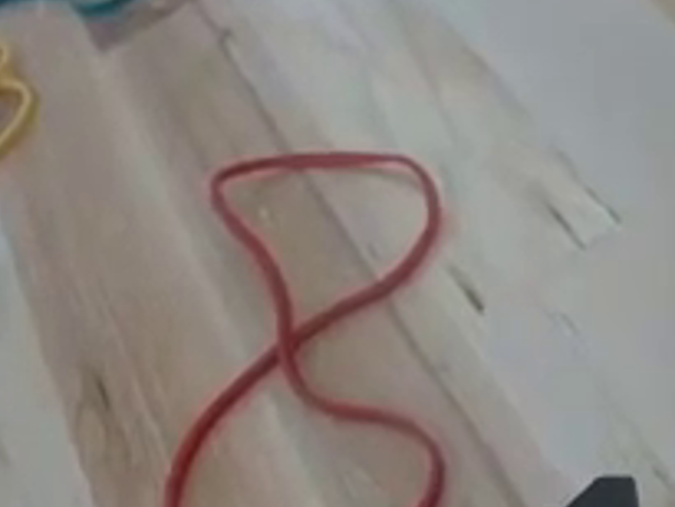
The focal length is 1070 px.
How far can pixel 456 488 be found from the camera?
211 millimetres

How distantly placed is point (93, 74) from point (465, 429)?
0.600ft

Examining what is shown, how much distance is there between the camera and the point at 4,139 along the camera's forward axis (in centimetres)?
34.2

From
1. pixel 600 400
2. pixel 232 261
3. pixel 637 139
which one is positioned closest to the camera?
pixel 600 400

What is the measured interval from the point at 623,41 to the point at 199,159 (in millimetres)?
117

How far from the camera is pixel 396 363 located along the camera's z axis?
235 mm

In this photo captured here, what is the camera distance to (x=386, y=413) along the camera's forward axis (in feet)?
0.750

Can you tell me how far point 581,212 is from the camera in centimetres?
23.9

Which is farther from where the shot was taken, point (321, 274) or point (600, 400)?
point (321, 274)

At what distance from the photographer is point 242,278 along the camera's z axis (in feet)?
0.888

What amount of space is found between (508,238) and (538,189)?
0.049ft

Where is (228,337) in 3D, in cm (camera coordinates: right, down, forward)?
(-2.4, 2.0, 26.1)

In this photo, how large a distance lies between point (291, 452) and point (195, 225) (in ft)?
0.256

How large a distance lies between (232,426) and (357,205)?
2.44 inches

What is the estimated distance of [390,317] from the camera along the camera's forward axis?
0.244 m

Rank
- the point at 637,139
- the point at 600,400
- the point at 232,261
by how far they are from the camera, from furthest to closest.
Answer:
the point at 232,261
the point at 637,139
the point at 600,400

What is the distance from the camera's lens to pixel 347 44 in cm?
30.9

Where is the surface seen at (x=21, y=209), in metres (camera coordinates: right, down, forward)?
(-0.083, -0.011, 0.321)

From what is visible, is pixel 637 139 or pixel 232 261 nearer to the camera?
pixel 637 139

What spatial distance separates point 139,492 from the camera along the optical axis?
245 mm

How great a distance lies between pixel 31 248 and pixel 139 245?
0.111 ft

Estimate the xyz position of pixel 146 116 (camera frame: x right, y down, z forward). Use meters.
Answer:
(-0.051, -0.038, 0.325)
